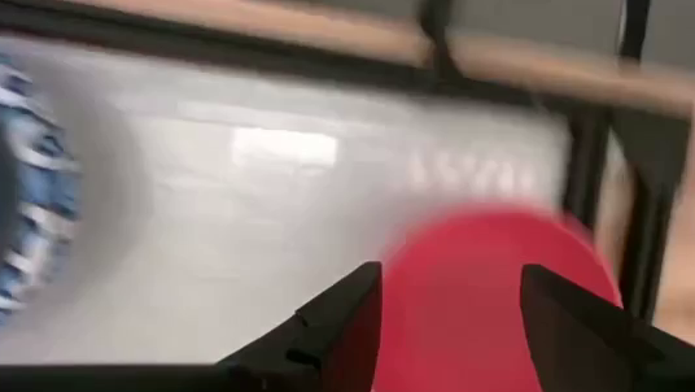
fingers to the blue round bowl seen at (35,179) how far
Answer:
23.9 cm.
